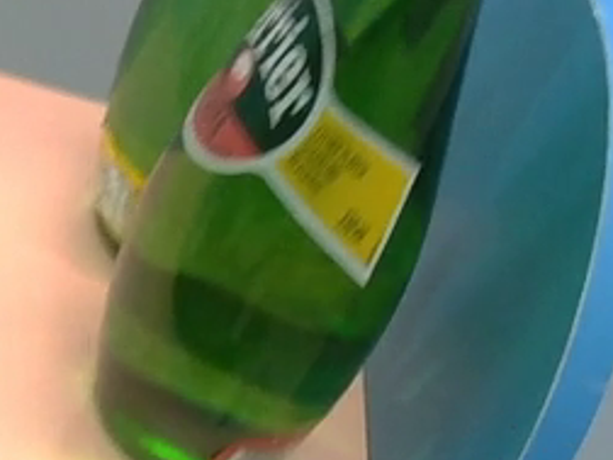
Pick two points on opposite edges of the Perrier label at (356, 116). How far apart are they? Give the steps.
Actual size ≈ 4.9 cm
Opposite edges: (225, 58), (443, 155)
Size in the image = √((443 − 225)² + (155 − 58)²) = 239 px
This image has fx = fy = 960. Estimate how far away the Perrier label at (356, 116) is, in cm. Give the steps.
Distance = focal length × actual size ÷ size in the image = 960 × 4.9 ÷ 239 = 19.7 cm
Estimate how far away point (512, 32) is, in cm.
26.8
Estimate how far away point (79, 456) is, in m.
0.266
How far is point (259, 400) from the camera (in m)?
0.232
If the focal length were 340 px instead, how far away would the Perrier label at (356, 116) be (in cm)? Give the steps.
Distance = focal length × actual size ÷ size in the image = 340 × 4.9 ÷ 239 = 7.0 cm
